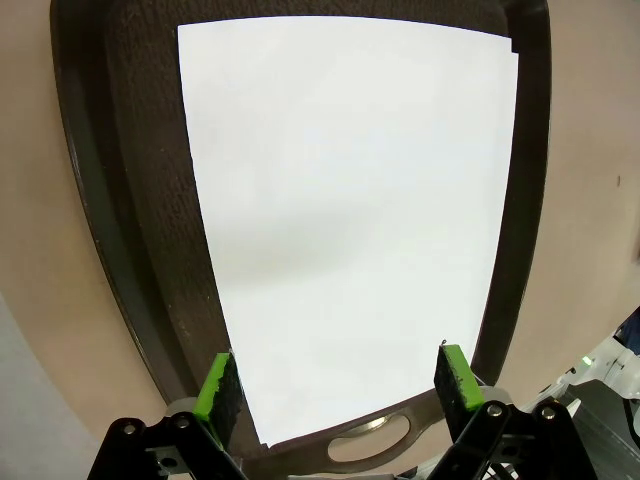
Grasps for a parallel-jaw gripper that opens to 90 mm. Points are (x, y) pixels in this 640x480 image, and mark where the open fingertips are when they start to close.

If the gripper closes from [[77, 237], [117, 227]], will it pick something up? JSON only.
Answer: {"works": false, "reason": "off_balance"}

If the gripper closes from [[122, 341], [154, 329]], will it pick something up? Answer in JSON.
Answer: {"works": true}

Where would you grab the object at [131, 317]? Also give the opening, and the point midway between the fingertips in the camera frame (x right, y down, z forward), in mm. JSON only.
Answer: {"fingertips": [[117, 337], [158, 326]], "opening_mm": 27, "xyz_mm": [-105, 50, 187]}

